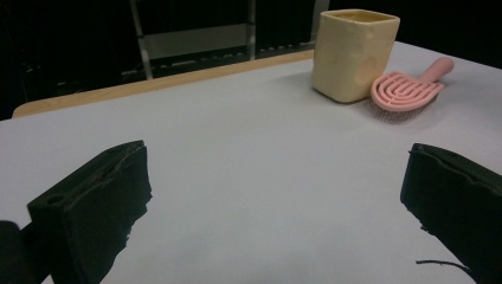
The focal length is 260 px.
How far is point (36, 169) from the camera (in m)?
0.254
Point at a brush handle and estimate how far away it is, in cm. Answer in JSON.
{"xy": [439, 68], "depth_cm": 42.0}
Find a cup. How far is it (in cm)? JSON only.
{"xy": [358, 32], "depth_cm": 30.9}
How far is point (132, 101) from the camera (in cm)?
37.3
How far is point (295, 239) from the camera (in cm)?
19.6
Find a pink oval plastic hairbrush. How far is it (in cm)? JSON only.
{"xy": [401, 92], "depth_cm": 33.8}
